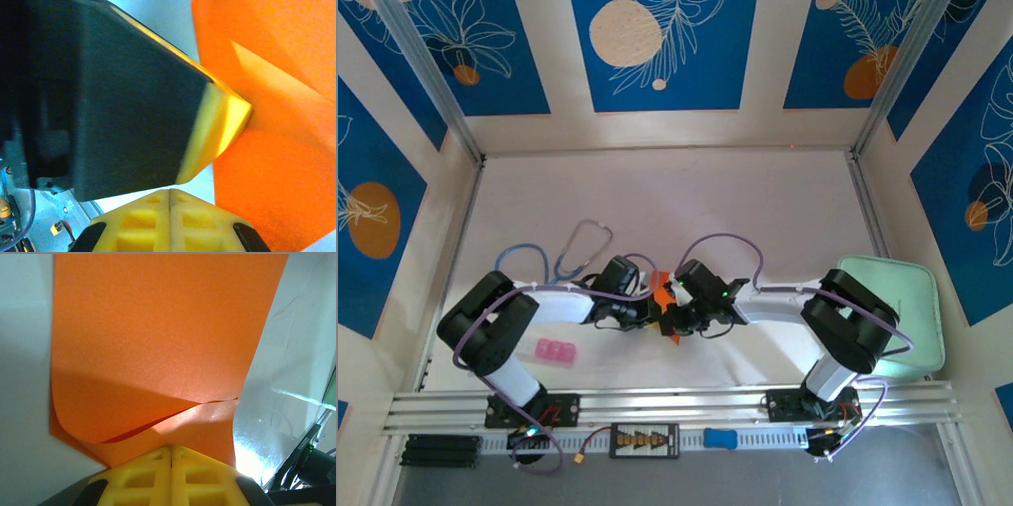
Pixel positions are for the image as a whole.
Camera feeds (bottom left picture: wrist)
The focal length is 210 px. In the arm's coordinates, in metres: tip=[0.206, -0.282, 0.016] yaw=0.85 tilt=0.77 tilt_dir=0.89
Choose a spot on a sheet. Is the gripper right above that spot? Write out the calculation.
Sheet: at (157, 348)
Spot straight below the gripper: (169, 454)
Error right in the picture ≈ -0.007 m
Error up in the picture ≈ 0.051 m
Picture right, in the arm's axes = (cos(yaw), sin(yaw)) = (cos(0.85), sin(0.85)) = (0.660, 0.751)
Picture up, in the arm's axes = (-sin(yaw), cos(yaw)) = (-0.751, 0.660)
Move = error right * picture right + error up * picture up = -0.007 * (0.660, 0.751) + 0.051 * (-0.751, 0.660) = (-0.043, 0.028) m
Target = tip + move = (0.206, -0.282) + (-0.043, 0.028) = (0.163, -0.254) m
Length of the move = sqrt((-0.043)^2 + 0.028^2) = 0.051 m
Lined up (within 0.02 m)? 0.051 >= 0.02, so no
